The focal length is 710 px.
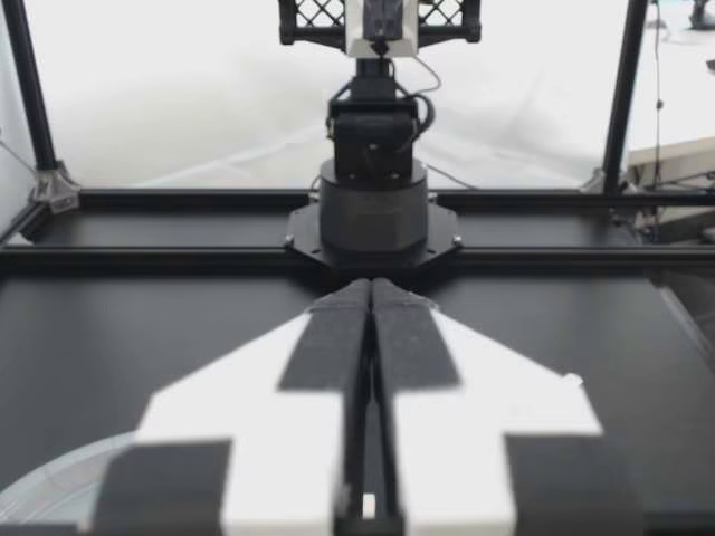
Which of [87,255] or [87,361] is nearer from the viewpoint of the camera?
[87,361]

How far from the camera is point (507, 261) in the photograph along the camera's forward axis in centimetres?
80.6

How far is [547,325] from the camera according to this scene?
69.7 cm

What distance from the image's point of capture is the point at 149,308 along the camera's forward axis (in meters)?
0.733

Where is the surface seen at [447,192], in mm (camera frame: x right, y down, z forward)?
(91, -96, 959)

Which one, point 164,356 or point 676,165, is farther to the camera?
point 676,165

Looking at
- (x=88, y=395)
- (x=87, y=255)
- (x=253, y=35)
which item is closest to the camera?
(x=88, y=395)

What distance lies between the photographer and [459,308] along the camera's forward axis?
72.8cm

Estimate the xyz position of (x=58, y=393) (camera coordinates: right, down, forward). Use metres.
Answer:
(-0.275, 0.111, 0.609)

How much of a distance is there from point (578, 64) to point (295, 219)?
1.499 ft

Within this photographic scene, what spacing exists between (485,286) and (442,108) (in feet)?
1.280

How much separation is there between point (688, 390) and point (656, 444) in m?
0.084

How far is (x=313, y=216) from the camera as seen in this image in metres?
0.867

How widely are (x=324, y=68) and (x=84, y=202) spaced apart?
0.391 meters

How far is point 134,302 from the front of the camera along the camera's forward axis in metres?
0.742

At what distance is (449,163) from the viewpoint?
1.100 metres

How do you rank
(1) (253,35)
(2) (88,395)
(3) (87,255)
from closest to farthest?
(2) (88,395)
(3) (87,255)
(1) (253,35)

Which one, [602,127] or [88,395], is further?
[602,127]

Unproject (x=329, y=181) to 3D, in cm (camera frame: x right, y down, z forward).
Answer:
(-5.5, -9.0, 77.2)

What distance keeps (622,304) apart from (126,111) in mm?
744

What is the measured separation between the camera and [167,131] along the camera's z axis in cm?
106.7

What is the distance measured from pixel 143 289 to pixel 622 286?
0.515 metres

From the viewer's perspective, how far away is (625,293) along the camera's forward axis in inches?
29.61
